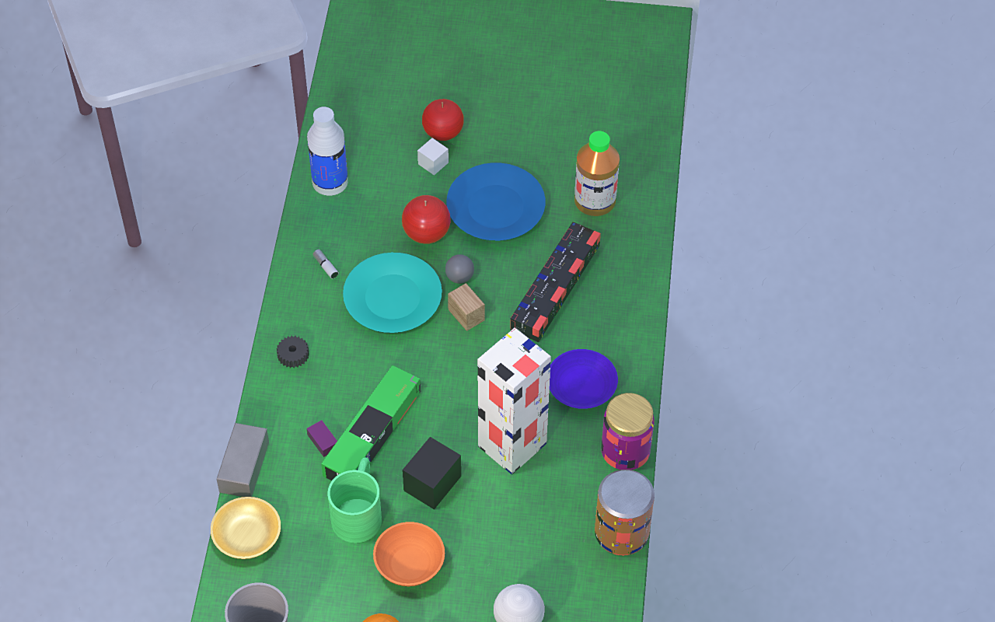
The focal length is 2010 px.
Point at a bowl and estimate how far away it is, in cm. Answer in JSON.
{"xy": [246, 527], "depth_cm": 272.3}
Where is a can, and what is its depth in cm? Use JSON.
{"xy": [624, 511], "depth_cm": 261.9}
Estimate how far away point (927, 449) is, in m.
3.832
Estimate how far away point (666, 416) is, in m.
3.872
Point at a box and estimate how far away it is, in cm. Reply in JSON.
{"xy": [513, 400], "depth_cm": 262.1}
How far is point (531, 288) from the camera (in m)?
2.921
